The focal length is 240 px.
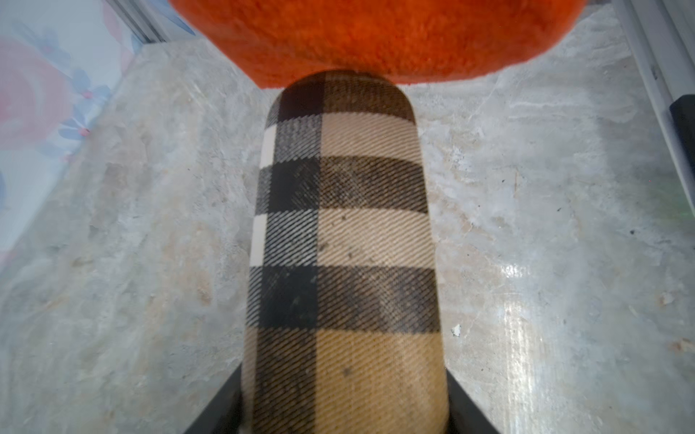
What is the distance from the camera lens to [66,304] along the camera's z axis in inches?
10.55

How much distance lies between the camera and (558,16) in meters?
0.063

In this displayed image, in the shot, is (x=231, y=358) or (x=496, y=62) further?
(x=231, y=358)

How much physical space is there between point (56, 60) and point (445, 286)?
60.6 cm

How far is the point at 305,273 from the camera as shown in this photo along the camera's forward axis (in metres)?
0.064

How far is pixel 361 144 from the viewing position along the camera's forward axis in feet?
0.246

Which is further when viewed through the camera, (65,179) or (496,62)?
(65,179)

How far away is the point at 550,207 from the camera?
218 millimetres

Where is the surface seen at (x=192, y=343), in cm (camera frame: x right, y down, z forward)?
(-14.0, 10.8, 22.8)

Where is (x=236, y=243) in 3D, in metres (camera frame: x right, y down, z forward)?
(-0.112, 0.022, 0.259)

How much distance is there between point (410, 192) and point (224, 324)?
0.226 metres

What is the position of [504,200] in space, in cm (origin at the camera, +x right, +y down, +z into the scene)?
(15.1, -1.8, 22.7)

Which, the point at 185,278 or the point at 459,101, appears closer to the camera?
the point at 185,278

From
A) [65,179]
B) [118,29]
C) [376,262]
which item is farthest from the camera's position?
[118,29]

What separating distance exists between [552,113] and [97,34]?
67.6cm

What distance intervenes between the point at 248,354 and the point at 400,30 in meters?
0.094

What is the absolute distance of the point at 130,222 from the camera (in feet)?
0.969

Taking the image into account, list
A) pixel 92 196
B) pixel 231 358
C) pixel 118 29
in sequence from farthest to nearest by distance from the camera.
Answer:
pixel 118 29, pixel 92 196, pixel 231 358

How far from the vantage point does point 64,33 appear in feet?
1.217

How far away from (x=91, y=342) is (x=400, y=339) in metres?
0.339

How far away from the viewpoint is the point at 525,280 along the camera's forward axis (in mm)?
200

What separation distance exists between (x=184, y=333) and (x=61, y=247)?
0.217 meters

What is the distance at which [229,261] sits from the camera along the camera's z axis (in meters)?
0.253
